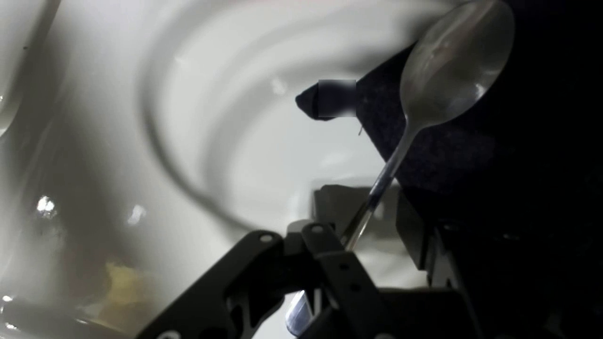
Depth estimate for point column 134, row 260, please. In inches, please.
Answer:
Roughly 6.5 in from the viewpoint.
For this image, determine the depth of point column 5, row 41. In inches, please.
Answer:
Around 6.1 in.
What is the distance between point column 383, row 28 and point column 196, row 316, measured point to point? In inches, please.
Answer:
5.6 in
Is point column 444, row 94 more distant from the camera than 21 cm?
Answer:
No
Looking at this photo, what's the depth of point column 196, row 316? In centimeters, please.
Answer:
About 8.5 cm.
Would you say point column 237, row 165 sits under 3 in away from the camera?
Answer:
No
